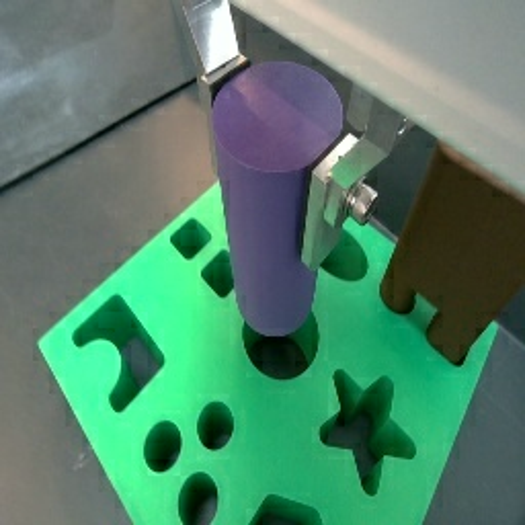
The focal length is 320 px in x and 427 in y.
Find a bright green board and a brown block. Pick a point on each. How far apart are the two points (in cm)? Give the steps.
Bright green board: at (378, 364), depth ≈ 21.1 cm
Brown block: at (460, 247), depth ≈ 17.2 cm
Gap across the image ≈ 6.4 cm
Depth gap = 21.1 - 17.2 = 3.9 cm
Total distance = sqrt(gap across the image^2 + depth gap^2) = sqrt(6.4^2 + 3.9^2) = 7.5 cm
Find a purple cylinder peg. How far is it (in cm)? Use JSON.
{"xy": [271, 122], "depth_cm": 12.1}
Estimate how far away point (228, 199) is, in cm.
13.1
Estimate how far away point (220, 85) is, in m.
0.132
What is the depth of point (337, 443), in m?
0.233
